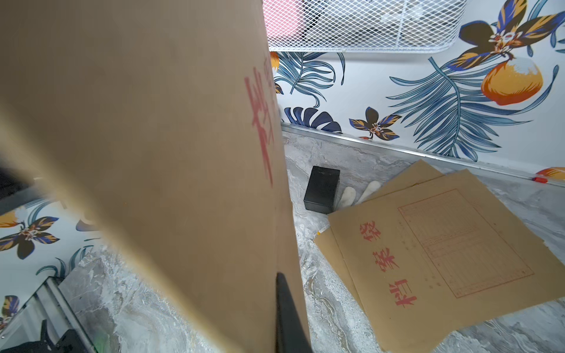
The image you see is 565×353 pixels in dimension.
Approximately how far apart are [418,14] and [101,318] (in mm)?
832

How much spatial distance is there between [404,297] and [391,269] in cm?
4.6

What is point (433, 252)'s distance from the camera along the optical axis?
394 mm

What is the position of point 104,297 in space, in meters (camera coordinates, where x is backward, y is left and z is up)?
(-0.510, 0.439, -0.303)

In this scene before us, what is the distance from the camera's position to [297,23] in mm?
327

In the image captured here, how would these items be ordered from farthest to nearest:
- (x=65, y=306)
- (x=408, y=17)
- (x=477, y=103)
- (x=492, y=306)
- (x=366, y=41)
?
(x=65, y=306), (x=477, y=103), (x=492, y=306), (x=366, y=41), (x=408, y=17)

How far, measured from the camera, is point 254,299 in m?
0.067

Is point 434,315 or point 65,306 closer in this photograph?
point 434,315

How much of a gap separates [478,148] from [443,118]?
0.372 ft

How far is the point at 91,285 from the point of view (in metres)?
0.540

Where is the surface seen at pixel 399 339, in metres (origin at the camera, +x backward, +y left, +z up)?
(-0.339, -0.216, -0.267)

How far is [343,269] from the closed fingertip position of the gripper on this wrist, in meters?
0.376

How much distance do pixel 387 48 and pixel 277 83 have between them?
0.391 m

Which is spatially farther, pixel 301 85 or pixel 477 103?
pixel 301 85

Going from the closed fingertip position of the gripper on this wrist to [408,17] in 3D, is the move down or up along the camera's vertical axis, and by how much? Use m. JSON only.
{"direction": "up", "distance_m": 0.238}

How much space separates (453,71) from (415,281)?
384 millimetres

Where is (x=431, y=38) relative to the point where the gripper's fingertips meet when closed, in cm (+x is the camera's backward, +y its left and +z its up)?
(-16.3, -20.6, 21.4)

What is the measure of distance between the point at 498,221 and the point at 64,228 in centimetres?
109.7

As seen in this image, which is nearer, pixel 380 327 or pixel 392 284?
pixel 380 327

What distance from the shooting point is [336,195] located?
50.0cm

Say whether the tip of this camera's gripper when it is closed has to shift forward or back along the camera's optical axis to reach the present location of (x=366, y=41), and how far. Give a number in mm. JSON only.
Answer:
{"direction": "forward", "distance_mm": 197}

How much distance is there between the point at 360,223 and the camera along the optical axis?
45.3cm

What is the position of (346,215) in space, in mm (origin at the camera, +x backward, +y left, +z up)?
(-470, -172, -95)

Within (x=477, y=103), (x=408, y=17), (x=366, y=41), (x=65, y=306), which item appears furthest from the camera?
(x=65, y=306)

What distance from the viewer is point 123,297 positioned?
498 millimetres

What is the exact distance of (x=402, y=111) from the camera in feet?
1.626

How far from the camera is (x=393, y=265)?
39.6 cm
